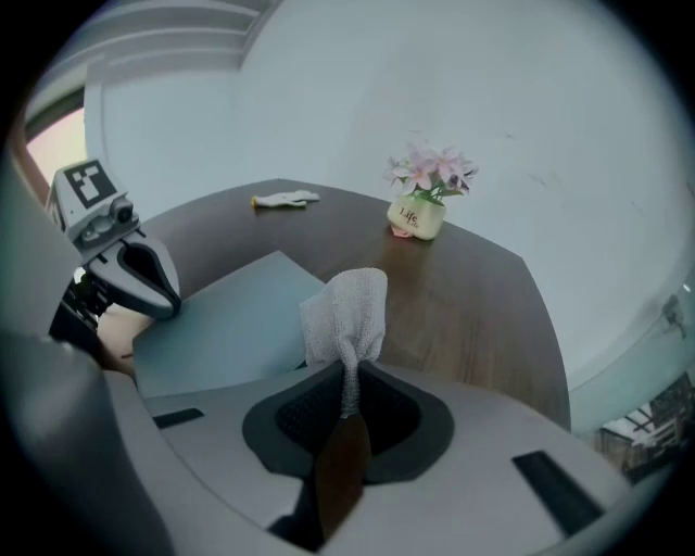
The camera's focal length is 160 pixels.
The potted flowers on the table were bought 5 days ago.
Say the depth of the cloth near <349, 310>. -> 124 mm
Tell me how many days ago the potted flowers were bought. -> 5 days ago
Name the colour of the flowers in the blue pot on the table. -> Pink, but the pot is cream, not blue.
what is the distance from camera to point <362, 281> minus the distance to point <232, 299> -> -28 mm
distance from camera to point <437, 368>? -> 135 mm
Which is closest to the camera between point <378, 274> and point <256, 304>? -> point <378, 274>
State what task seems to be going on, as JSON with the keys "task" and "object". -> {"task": "picking up or moving an item at a table", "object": "light grey fabric item"}
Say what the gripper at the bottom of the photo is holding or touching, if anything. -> The gripper is holding a piece of light grey or white fabric.
